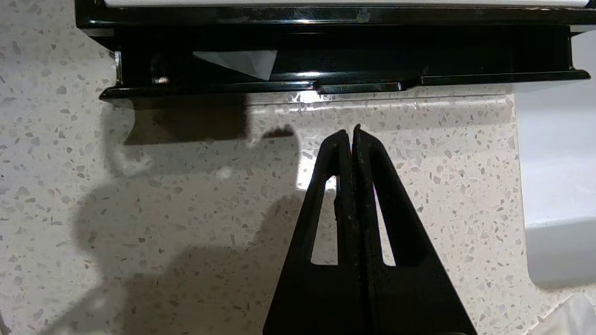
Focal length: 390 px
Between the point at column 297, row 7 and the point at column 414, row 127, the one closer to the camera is the point at column 297, row 7.
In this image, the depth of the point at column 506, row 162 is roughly 23.0 cm.
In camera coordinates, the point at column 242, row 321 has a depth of 21.5 cm.
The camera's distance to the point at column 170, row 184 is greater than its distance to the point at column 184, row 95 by 5.1 cm.
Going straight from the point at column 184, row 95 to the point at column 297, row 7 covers 5.7 cm.
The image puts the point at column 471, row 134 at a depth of 22.8 cm.
